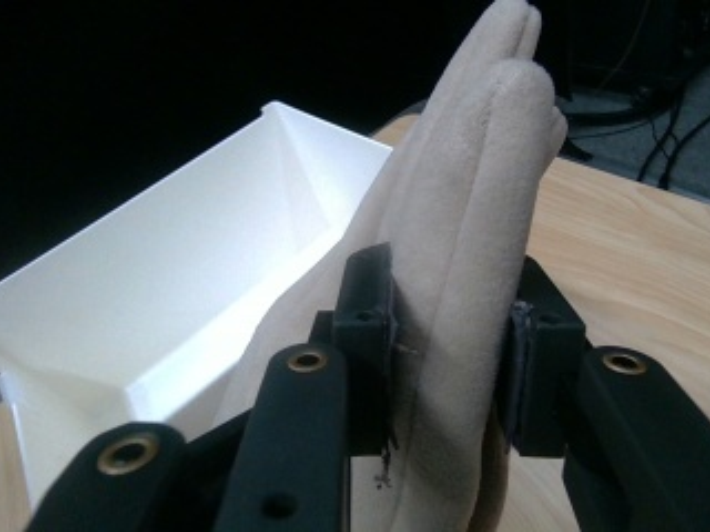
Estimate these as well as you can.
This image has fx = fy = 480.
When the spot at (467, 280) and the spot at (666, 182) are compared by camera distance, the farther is the spot at (666, 182).
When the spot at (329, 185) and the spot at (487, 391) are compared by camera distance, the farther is the spot at (329, 185).
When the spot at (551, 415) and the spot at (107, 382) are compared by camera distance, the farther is the spot at (107, 382).
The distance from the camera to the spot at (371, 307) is 3.1 inches.
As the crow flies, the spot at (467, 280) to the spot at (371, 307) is 0.6 inches.
